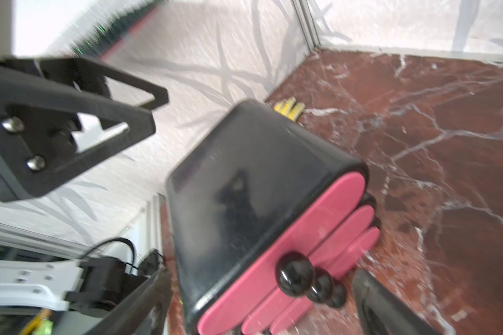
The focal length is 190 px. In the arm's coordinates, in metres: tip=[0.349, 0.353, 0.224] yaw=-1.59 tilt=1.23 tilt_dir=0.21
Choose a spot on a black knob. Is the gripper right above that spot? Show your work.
Black knob: at (294, 270)
Where the gripper would land: (304, 294)
Error right in the picture ≈ -0.002 m
Error up in the picture ≈ 0.013 m
Picture right, in the arm's axes = (cos(yaw), sin(yaw)) = (cos(-1.59), sin(-1.59)) = (-0.019, -1.000)
Picture up, in the arm's axes = (-sin(yaw), cos(yaw)) = (1.000, -0.019)
Move = error right * picture right + error up * picture up = -0.002 * (-0.019, -1.000) + 0.013 * (1.000, -0.019) = (0.013, 0.002) m
Target = tip + move = (0.349, 0.353) + (0.013, 0.002) = (0.362, 0.355) m
Length of the move = sqrt(0.013^2 + 0.002^2) = 0.013 m
Lined up (within 0.02 m)? 0.013 < 0.02, so yes
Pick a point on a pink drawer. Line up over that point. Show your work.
Pink drawer: at (336, 204)
Where the gripper would land: (304, 294)
Error right in the picture ≈ 0.037 m
Error up in the picture ≈ 0.054 m
Picture right, in the arm's axes = (cos(yaw), sin(yaw)) = (cos(-1.59), sin(-1.59)) = (-0.019, -1.000)
Picture up, in the arm's axes = (-sin(yaw), cos(yaw)) = (1.000, -0.019)
Move = error right * picture right + error up * picture up = 0.037 * (-0.019, -1.000) + 0.054 * (1.000, -0.019) = (0.053, -0.038) m
Target = tip + move = (0.349, 0.353) + (0.053, -0.038) = (0.402, 0.315) m
Length of the move = sqrt(0.053^2 + (-0.038)^2) = 0.065 m
Lined up to begin with (within 0.02 m)? 0.065 >= 0.02, so no
